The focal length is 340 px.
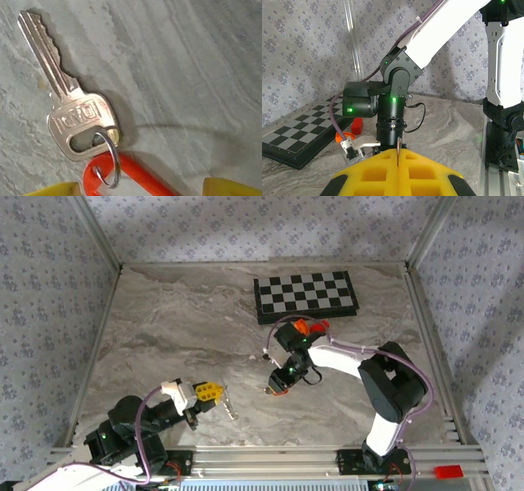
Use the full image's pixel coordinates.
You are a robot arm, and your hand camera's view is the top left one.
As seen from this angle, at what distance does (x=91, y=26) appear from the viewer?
10.3 cm

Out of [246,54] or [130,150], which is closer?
[246,54]

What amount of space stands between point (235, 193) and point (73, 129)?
5.6cm

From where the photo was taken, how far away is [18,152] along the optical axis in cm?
12.8

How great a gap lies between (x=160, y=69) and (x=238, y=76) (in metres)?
0.022

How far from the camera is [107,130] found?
0.110 m

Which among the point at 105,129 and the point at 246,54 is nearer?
the point at 246,54

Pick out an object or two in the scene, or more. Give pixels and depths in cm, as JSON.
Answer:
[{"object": "marble table", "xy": [250, 16], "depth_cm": 8.6}, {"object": "silver key", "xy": [67, 100], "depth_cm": 11.2}]

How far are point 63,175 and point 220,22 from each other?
7.6 centimetres

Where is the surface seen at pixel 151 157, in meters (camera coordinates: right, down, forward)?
(0.006, 0.018, 0.108)

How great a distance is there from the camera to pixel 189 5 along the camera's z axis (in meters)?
0.091

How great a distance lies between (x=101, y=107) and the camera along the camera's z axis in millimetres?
108

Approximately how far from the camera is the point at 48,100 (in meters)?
0.116

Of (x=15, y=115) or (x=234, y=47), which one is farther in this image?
(x=15, y=115)

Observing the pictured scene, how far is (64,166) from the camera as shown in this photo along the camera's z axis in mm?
122

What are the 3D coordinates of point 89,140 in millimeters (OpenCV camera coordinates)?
(-14, 14, 114)

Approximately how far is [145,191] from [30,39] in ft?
0.205

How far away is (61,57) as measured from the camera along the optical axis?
110 millimetres
